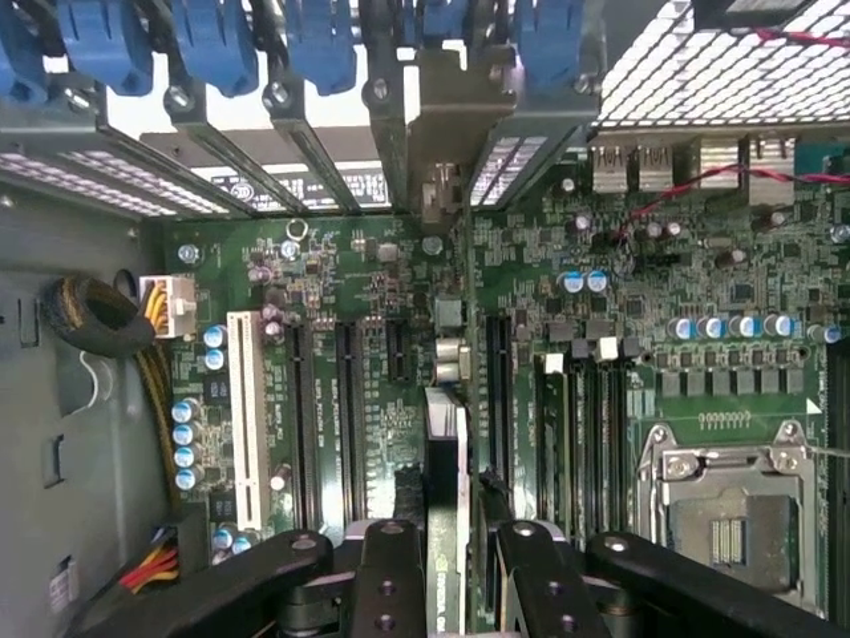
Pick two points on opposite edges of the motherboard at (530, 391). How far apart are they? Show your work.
True size ≈ 27.2 cm
Opposite edges: (175, 408), (828, 377)
Size in pixels = sqrt((828 - 175)^2 + (408 - 377)^2) = 654 px
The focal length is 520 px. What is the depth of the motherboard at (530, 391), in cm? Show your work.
Distance = focal length * true size / size in pixels = 520 * 27.2 / 654 = 21.6 cm
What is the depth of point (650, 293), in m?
0.217
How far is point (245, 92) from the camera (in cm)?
10.2
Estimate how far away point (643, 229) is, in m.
0.210
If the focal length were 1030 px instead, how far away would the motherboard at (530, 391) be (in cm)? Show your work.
Distance = focal length * true size / size in pixels = 1030 * 27.2 / 654 = 42.8 cm
